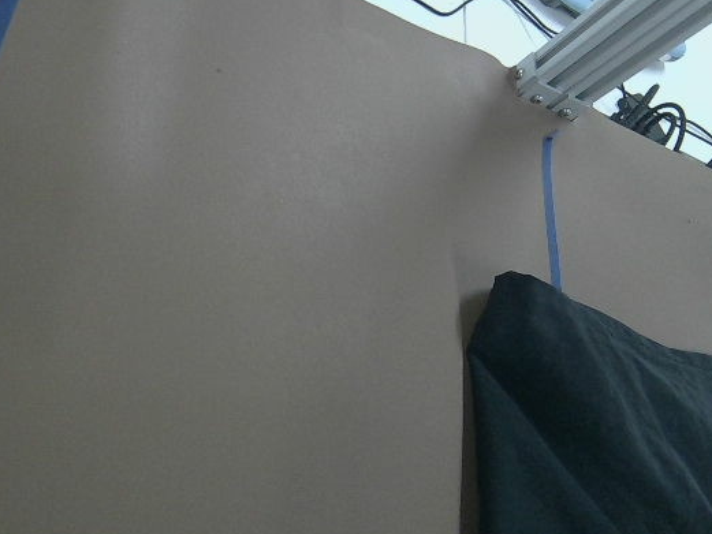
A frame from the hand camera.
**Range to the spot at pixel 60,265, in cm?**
Roughly 31 cm.

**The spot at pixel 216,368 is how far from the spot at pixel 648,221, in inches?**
About 17 in apart.

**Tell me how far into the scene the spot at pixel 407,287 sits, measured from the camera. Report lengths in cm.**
41 cm, roughly.

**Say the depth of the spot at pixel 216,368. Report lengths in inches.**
It's roughly 13 in from the lens.

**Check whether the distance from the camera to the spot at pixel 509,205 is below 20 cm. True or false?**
false

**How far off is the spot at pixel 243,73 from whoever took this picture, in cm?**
Roughly 40 cm from the viewpoint.

